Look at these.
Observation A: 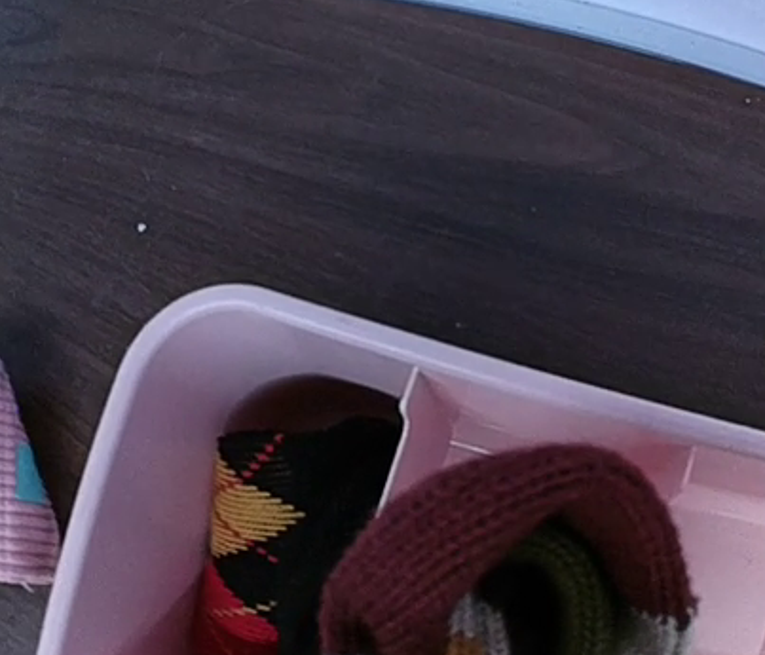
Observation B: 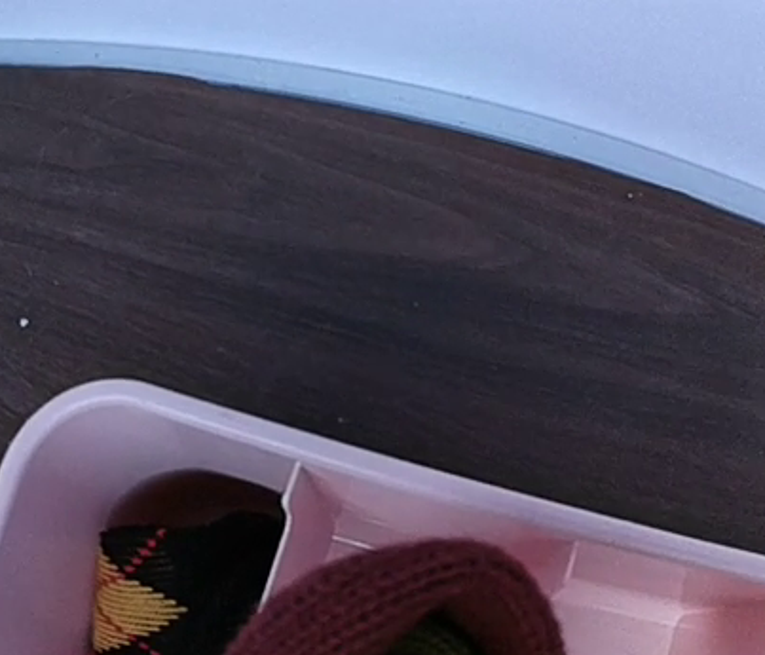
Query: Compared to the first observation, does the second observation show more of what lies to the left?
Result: no
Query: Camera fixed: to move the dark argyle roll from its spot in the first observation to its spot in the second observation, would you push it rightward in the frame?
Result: no
